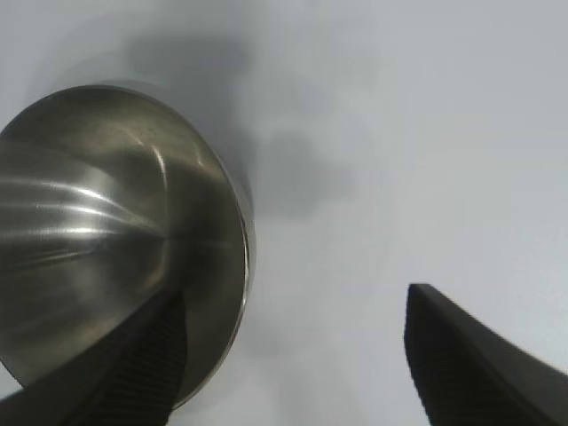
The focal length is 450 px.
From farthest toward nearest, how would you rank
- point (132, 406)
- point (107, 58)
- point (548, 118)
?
point (107, 58), point (548, 118), point (132, 406)

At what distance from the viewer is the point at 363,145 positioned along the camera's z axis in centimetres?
32.8

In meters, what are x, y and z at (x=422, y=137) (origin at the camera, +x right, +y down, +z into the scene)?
(0.095, -0.046, 0.320)

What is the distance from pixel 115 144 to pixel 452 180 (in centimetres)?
23.9

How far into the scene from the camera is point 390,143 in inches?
12.77

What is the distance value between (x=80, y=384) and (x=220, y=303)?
258mm

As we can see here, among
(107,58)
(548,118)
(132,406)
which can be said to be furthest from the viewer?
(107,58)

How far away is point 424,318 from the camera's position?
106 mm

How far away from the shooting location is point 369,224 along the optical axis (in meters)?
0.324

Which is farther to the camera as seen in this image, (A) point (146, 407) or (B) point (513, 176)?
(B) point (513, 176)

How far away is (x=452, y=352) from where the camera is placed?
0.303ft

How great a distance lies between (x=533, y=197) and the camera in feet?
0.990

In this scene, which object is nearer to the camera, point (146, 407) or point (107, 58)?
point (146, 407)

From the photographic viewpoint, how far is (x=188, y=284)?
34.4 centimetres

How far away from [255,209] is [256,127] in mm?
62

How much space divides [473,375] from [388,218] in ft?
0.795

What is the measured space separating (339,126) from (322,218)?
0.226ft

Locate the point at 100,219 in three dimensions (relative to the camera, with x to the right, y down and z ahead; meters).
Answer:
(-0.143, 0.013, 0.352)

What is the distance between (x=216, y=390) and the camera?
1.122 feet

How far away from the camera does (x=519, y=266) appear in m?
0.301

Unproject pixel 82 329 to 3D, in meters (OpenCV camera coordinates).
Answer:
(-0.146, 0.090, 0.328)

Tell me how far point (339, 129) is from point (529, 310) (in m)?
0.175
